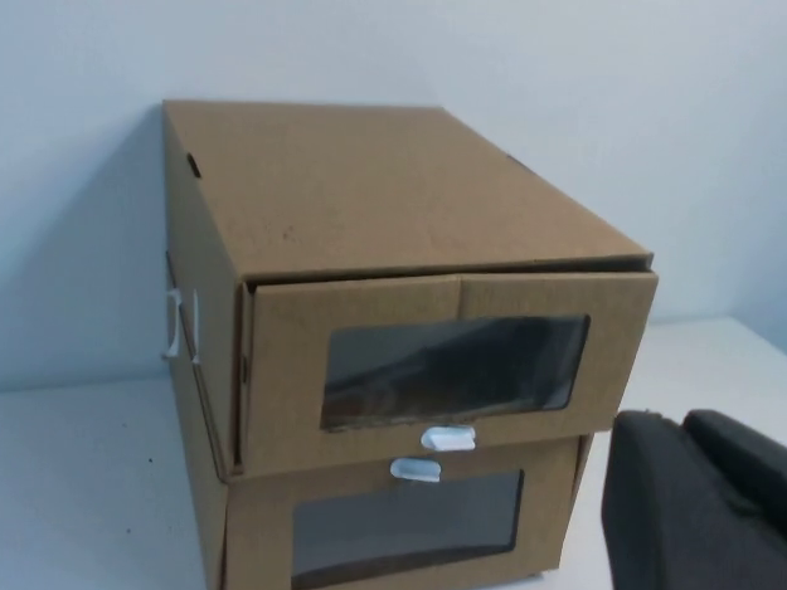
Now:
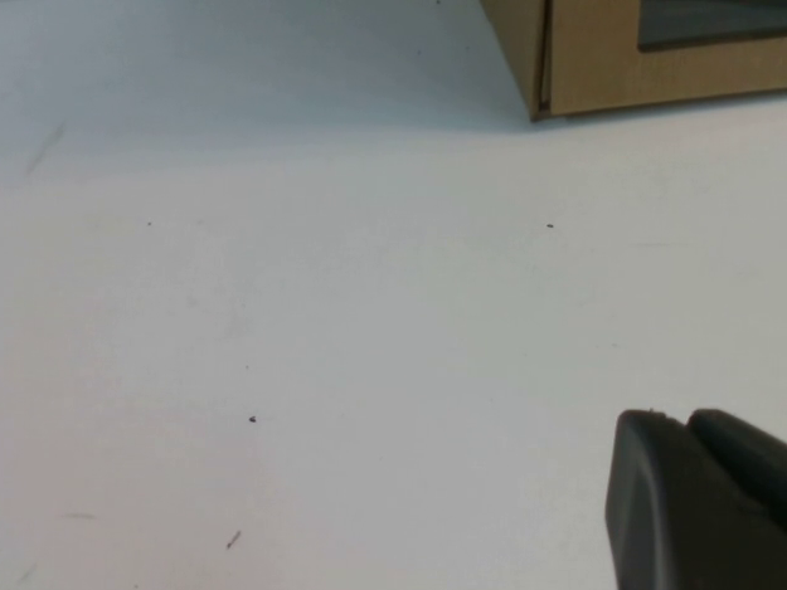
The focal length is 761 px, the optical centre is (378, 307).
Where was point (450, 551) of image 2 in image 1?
out of view
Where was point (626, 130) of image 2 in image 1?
out of view
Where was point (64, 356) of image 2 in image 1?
out of view
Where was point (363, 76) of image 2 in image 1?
[61, 555]
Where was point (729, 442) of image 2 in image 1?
on the gripper
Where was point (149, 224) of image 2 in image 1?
out of view
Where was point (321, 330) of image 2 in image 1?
out of view
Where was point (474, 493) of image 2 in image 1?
out of view
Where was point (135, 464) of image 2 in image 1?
out of view
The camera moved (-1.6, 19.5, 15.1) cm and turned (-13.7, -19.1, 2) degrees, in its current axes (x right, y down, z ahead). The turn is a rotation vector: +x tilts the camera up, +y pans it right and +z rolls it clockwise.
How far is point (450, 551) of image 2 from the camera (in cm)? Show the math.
Same point in image 1: out of view, so can't triangulate
Depth by eye ≈ 24.0 cm
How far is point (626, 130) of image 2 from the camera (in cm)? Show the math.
Same point in image 1: out of view, so can't triangulate
Depth by eye ≈ 42.3 cm
